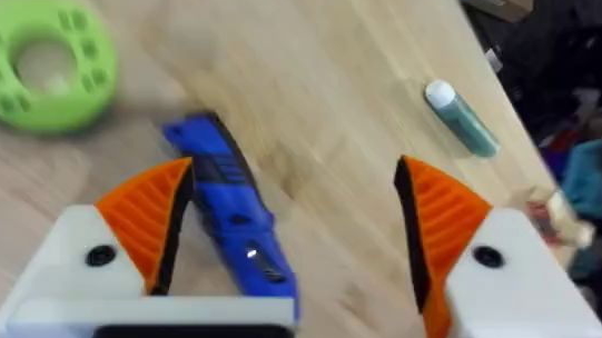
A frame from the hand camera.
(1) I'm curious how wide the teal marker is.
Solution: approximately 1.3 in
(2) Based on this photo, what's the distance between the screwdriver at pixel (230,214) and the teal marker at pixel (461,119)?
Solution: approximately 12.0 in
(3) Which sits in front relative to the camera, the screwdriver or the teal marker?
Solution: the screwdriver
